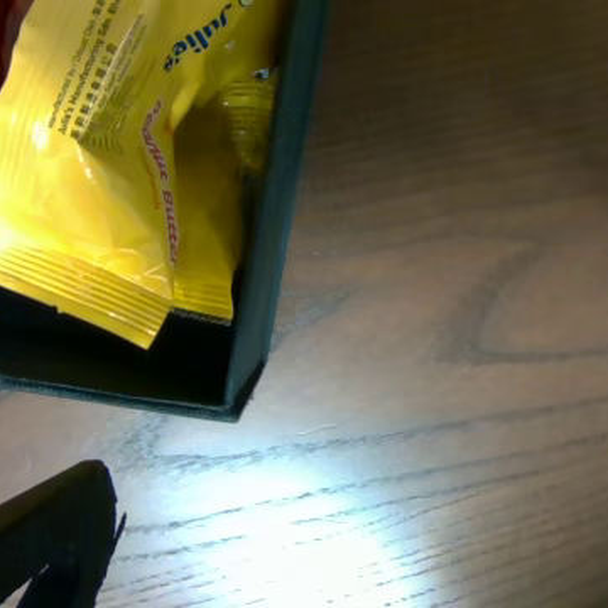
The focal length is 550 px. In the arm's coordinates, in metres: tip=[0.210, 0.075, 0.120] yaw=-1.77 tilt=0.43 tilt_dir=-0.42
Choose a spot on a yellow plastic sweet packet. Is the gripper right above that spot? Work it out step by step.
Yellow plastic sweet packet: at (41, 208)
Where the gripper would land: (341, 381)
Gap right in the image ≈ -0.071 m
Gap up in the image ≈ 0.055 m
Image right, in the arm's axes = (cos(yaw), sin(yaw)) = (cos(-1.77), sin(-1.77)) = (-0.198, -0.980)
Image up, in the arm's axes = (-sin(yaw), cos(yaw)) = (0.980, -0.198)
Move = gap right × image right + gap up × image up = -0.071 × (-0.198, -0.980) + 0.055 × (0.980, -0.198) = (0.068, 0.059) m
New position = tip + move = (0.210, 0.075) + (0.068, 0.059) = (0.278, 0.134) m
Length of the move = √(0.068² + 0.059²) = 0.090 m
Lined up (within 0.02 m)? 0.090 ≥ 0.02, so no
